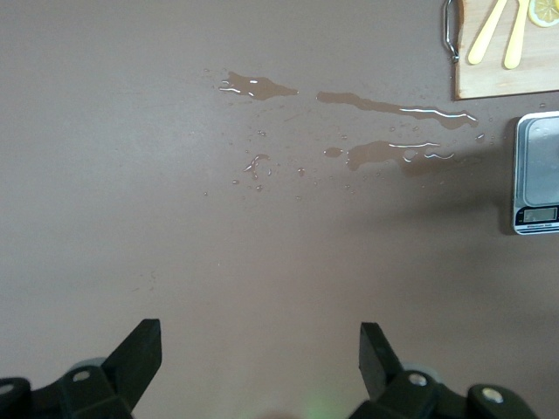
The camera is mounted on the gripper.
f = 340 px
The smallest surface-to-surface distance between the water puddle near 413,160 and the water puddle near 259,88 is 131 millimeters.
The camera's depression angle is 79°.
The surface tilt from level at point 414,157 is 0°.
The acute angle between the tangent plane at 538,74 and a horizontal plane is 4°.
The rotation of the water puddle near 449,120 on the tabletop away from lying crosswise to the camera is 8°.
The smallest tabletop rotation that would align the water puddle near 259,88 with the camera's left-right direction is 13°.
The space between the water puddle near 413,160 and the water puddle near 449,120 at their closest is 27 millimeters.
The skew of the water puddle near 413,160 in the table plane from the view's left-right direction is 2°.
